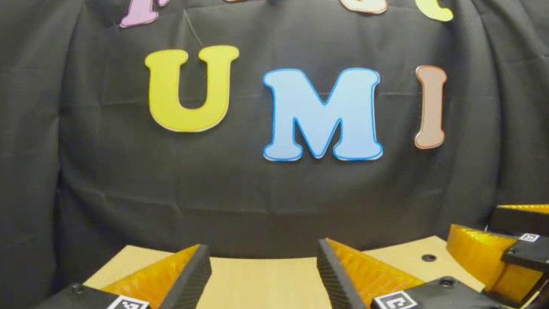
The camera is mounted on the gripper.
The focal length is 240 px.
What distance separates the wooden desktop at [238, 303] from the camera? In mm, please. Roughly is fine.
about 476 millimetres

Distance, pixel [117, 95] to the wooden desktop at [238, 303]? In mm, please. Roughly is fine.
about 846 millimetres

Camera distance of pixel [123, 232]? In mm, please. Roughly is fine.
about 757 millimetres

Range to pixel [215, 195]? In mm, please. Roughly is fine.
about 758 millimetres

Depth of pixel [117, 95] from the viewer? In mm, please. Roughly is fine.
about 699 millimetres

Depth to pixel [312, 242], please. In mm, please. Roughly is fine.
about 779 millimetres

